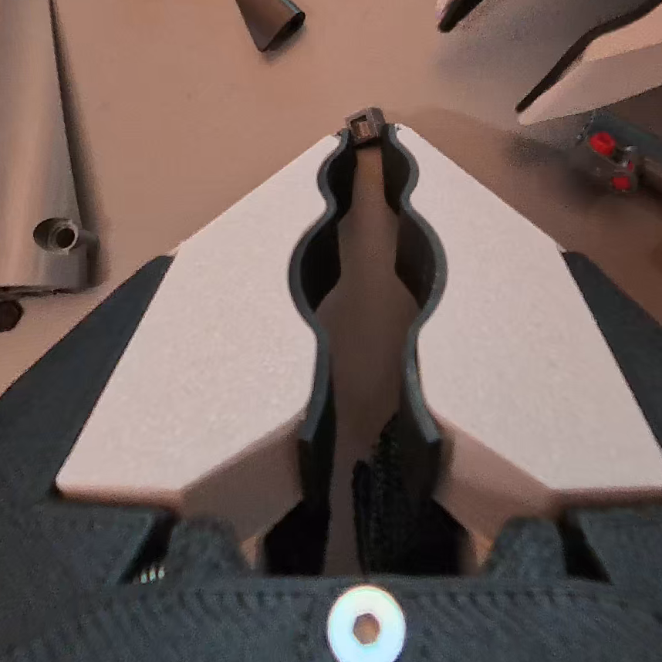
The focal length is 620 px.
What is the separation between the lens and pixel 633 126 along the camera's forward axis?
0.459 ft

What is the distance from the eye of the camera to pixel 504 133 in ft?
0.476

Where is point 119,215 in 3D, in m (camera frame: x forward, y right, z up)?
(0.154, -0.051, 0.031)

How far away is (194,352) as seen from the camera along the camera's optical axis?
8.2 cm

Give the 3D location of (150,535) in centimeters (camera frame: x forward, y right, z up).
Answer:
(6.6, -1.7, -1.8)

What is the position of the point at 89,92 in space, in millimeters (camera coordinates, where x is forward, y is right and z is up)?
(152, -61, 62)

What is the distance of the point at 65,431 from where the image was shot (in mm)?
75

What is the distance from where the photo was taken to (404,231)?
0.101 metres

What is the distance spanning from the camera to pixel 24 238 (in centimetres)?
14.3

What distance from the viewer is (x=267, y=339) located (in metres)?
0.083

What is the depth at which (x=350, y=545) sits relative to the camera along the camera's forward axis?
0.511ft

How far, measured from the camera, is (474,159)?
0.146 m
